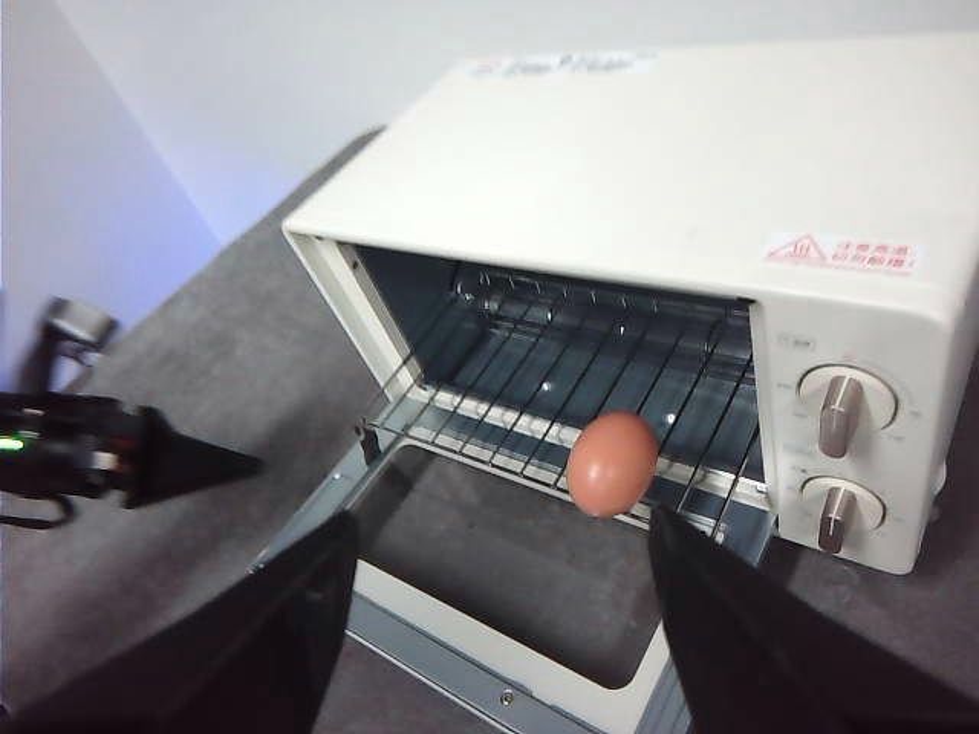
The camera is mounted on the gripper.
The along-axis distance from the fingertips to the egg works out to twenty-two centimetres.
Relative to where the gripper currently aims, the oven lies four centimetres right and one centimetre up.
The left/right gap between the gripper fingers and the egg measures six centimetres right.
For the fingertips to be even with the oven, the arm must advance twenty-two centimetres.
